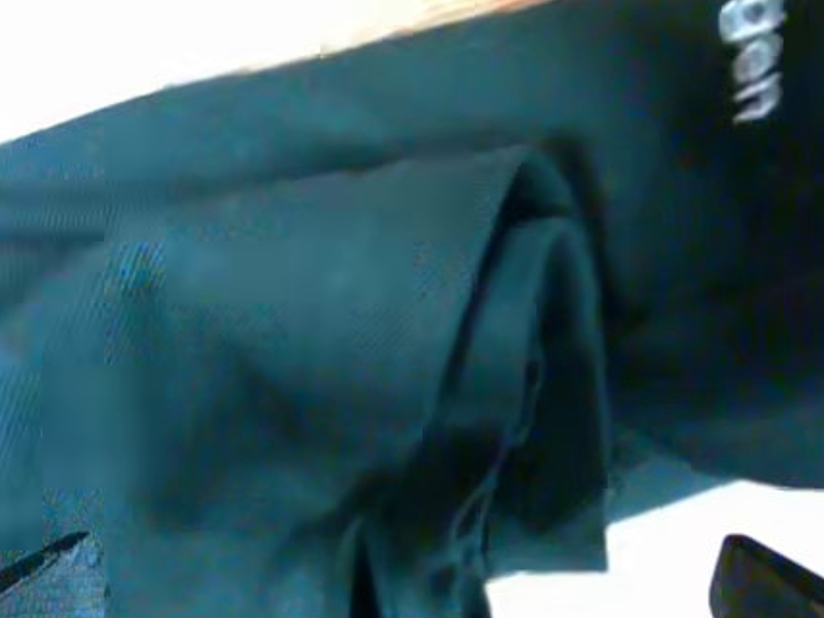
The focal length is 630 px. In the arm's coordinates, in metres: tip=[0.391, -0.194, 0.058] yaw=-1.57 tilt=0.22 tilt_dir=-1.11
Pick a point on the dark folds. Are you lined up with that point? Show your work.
Dark folds: at (373, 362)
Where the gripper would land: (376, 445)
Gap right in the picture: about 0.000 m
Gap up in the picture: about 0.019 m
Picture right, in the arm's axes = (cos(yaw), sin(yaw)) = (cos(-1.57), sin(-1.57)) = (0.001, -1.000)
Picture up, in the arm's axes = (-sin(yaw), cos(yaw)) = (1.000, 0.001)
Move = gap right * picture right + gap up * picture up = 0.000 * (0.001, -1.000) + 0.019 * (1.000, 0.001) = (0.019, 0.000) m
New position = tip + move = (0.391, -0.194) + (0.019, 0.000) = (0.410, -0.194) m
Distance to move = sqrt(0.019^2 + 0.000^2) = 0.019 m
Lined up (within 0.02 m)? 0.019 < 0.02, so yes
